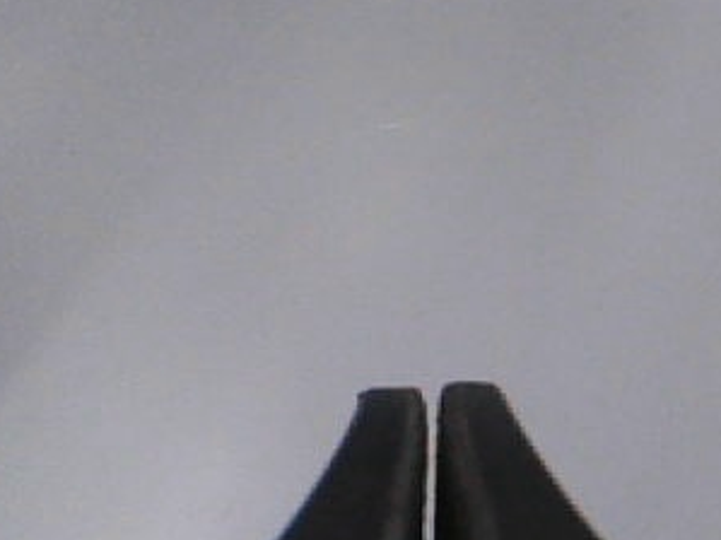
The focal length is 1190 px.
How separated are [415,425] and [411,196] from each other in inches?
54.38

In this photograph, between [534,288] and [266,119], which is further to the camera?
[266,119]

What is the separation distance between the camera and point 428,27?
1.689 meters

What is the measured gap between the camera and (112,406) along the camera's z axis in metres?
1.349

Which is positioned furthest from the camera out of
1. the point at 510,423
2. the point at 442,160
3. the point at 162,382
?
the point at 442,160

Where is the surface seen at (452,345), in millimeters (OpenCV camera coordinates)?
(103, 85, 1327)

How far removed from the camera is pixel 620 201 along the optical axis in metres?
1.428

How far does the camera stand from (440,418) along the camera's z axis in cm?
10.7

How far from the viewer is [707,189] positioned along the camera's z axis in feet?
4.659

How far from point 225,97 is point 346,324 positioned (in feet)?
1.474

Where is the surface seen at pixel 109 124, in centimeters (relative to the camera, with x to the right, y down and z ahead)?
(-34.5, -20.2, 165.1)

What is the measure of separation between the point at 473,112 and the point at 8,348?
649 mm

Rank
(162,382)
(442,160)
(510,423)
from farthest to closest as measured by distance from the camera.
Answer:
(442,160) → (162,382) → (510,423)

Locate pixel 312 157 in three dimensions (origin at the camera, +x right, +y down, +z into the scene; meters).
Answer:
(-0.063, -0.147, 1.551)

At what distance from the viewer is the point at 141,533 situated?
124.4cm

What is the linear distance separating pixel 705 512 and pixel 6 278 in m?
0.868

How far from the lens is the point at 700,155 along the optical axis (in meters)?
1.458

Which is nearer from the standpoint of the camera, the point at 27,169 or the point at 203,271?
the point at 203,271

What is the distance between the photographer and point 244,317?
1.398 metres

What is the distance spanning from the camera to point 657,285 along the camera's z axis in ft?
4.402

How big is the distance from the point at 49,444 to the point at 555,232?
2.030 ft

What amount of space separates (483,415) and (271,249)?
135.7 cm

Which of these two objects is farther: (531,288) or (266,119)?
(266,119)
